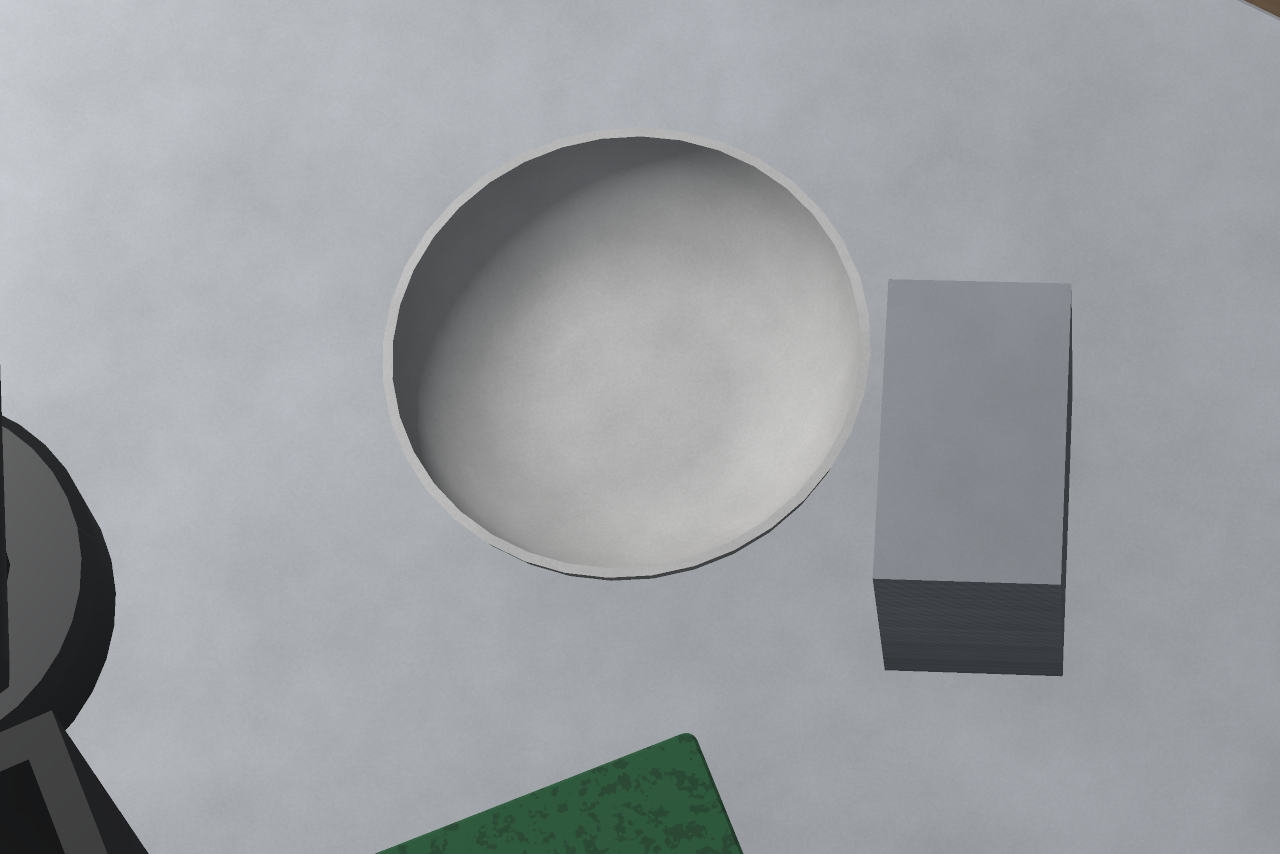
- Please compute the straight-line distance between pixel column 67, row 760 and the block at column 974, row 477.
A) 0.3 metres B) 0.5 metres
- A
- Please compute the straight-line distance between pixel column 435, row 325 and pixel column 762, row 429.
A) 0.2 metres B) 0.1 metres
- B
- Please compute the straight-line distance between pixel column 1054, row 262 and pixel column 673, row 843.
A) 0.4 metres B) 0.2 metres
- B
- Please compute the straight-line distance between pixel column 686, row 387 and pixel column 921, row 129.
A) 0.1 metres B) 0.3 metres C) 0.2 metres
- A
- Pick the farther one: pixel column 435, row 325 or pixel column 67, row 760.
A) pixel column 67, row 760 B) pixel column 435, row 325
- B
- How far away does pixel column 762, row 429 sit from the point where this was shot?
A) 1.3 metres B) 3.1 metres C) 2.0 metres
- A
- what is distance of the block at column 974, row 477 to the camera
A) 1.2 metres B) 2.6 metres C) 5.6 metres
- A
